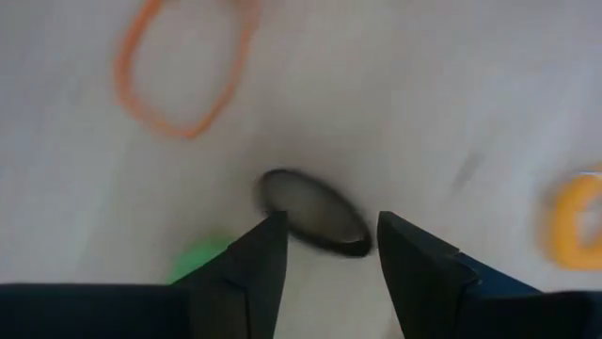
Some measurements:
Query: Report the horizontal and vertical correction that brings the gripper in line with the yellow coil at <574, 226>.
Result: Right 5.0in; down 0.9in
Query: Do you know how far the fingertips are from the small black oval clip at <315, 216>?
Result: 1.1in
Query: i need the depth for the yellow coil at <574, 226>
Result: 6.0in
